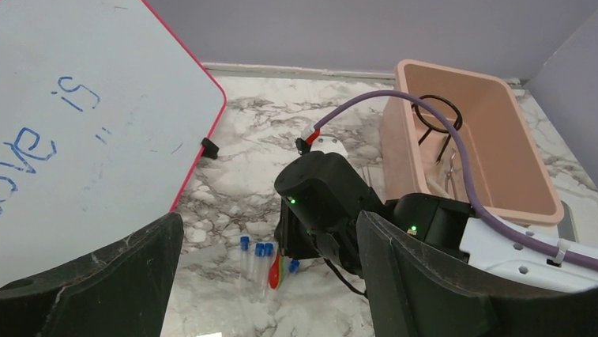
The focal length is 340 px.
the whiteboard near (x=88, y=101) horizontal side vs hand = left
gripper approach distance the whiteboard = 10.1 inches
